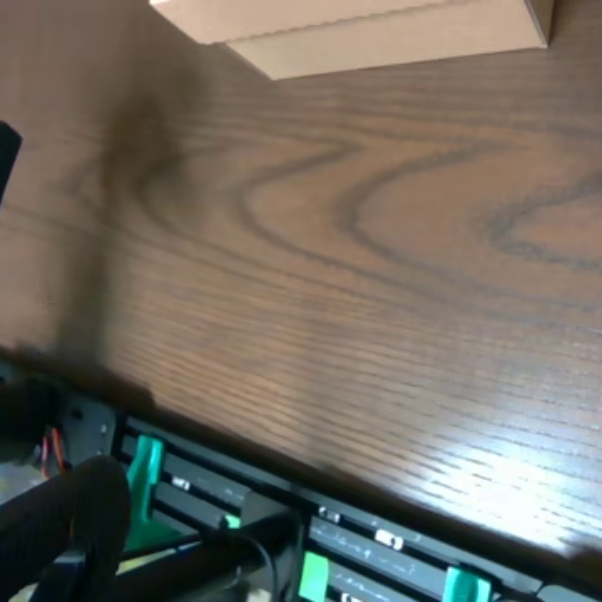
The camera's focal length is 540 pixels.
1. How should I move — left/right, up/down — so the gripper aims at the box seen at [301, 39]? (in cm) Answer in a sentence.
The lateral and vertical move bringing the gripper in line with the box seen at [301, 39] is 4.6 centimeters to the left and 7.8 centimeters up.
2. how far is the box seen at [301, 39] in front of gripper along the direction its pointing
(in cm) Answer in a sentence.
The approach depth from the fingertips to the box seen at [301, 39] is about 27.0 centimeters.
